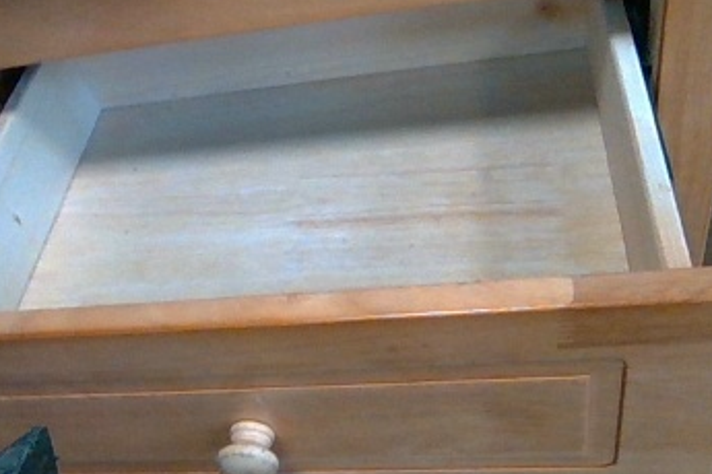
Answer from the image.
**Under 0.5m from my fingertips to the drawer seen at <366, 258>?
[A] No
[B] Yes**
B

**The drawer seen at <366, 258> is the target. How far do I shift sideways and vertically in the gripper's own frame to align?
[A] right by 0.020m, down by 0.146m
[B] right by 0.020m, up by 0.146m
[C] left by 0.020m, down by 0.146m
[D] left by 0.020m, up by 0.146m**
A

